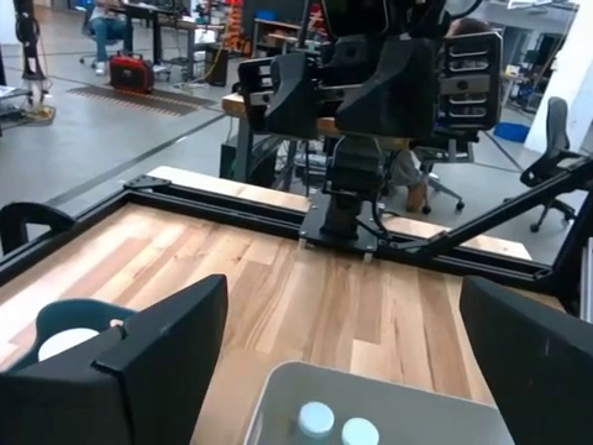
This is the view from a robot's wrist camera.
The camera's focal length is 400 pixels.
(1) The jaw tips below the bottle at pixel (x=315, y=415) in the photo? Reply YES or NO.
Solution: NO
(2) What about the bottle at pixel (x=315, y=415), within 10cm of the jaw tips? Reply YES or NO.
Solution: NO
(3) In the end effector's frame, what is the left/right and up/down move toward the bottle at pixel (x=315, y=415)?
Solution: left: 1.1cm; down: 18.1cm
